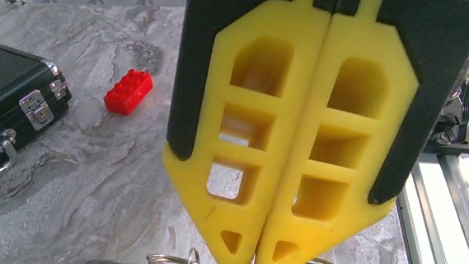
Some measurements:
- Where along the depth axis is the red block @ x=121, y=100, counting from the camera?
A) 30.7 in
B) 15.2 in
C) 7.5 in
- B)
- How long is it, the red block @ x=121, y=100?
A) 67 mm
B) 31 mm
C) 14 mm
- A)
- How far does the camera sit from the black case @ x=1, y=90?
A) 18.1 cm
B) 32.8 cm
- B)
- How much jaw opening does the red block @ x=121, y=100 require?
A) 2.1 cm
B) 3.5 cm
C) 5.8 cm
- B)
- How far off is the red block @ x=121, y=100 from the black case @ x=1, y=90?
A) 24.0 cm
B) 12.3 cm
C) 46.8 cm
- B)
